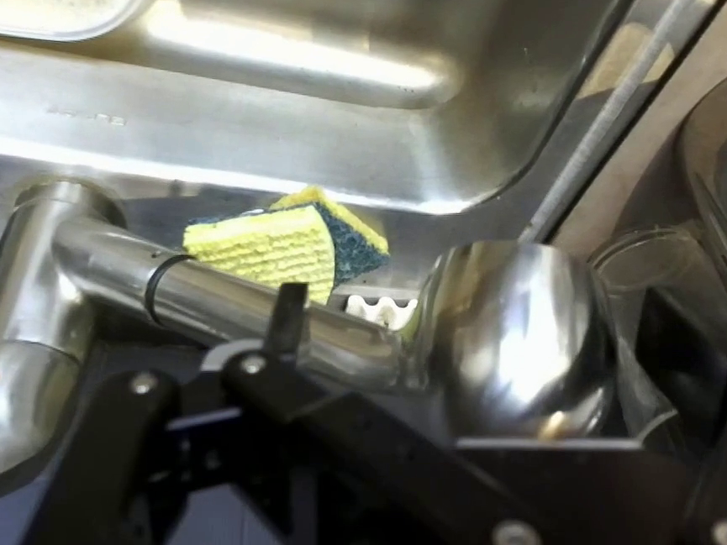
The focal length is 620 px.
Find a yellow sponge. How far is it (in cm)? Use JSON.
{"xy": [271, 248], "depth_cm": 31.0}
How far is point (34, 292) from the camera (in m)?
0.269
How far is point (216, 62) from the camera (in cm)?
38.4
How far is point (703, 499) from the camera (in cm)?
7.4
